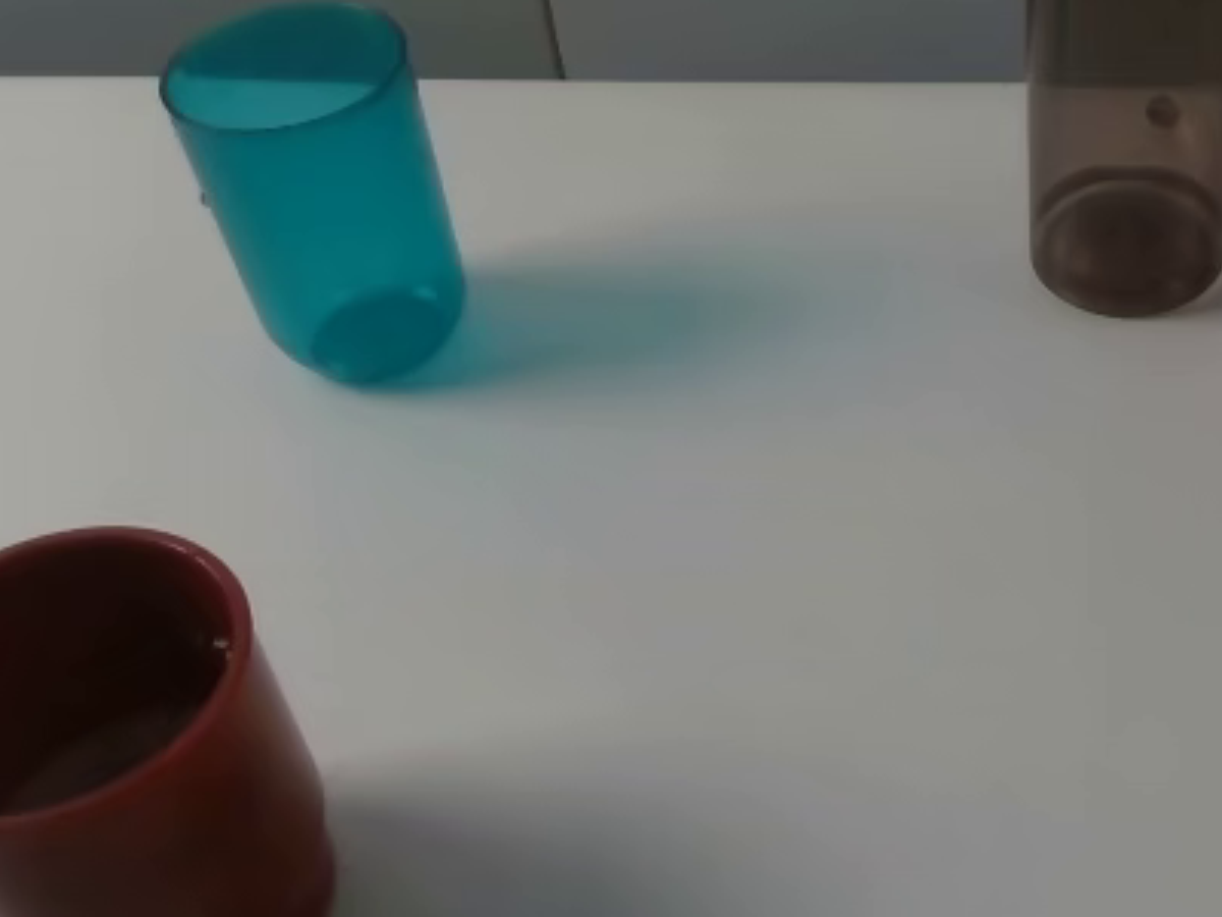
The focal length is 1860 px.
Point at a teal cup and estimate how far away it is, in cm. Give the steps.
Location: (291, 102)
Edge pixels: (260, 12), (411, 369)
Apparent size = sqrt((411 - 260)^2 + (369 - 12)^2) = 388 px
Actual size: about 10.9 cm
Depth = focal length * actual size / apparent size = 1860 * 10.9 / 388 = 52.3 cm
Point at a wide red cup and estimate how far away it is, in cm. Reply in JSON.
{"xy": [41, 722], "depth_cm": 41.9}
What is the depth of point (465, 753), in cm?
46.6
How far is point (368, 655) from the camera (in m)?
0.492
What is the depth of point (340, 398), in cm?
56.4
